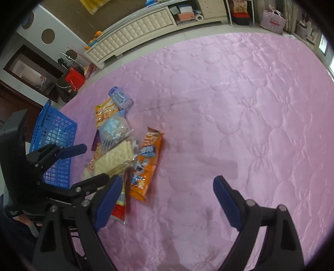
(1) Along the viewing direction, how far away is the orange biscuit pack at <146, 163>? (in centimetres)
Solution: 17.7 centimetres
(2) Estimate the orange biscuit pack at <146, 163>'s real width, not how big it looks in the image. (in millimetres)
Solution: 30 millimetres
